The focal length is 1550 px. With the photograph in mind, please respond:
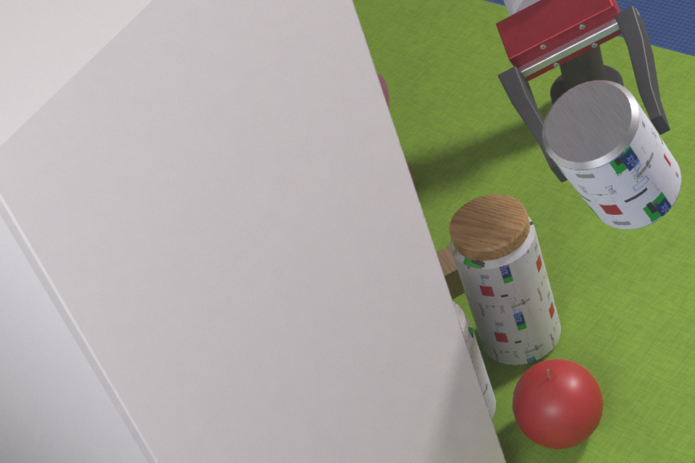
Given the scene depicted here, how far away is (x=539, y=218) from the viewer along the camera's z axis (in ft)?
4.96

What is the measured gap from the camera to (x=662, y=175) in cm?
115.6

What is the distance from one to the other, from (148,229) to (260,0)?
0.477 ft

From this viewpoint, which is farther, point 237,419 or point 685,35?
point 685,35

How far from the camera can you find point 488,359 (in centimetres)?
140.2

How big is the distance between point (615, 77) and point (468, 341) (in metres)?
0.41

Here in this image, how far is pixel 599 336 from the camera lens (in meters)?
1.39

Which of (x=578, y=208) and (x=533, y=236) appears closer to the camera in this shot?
(x=533, y=236)

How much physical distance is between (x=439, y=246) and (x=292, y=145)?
1.963 feet

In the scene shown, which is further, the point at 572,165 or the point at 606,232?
the point at 606,232

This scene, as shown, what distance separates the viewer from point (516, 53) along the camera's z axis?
1.23 metres

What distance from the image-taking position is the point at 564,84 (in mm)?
1568

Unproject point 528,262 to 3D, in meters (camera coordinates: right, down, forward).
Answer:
(0.152, 0.026, 1.307)

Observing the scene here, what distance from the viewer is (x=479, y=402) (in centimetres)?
120.8

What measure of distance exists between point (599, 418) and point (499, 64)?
532mm

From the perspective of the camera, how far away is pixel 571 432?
127.0 centimetres

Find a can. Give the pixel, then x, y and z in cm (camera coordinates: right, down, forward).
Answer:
[612, 154], at (18.8, -5.5, 110.6)

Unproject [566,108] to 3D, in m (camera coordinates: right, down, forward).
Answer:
(0.161, -0.091, 1.140)
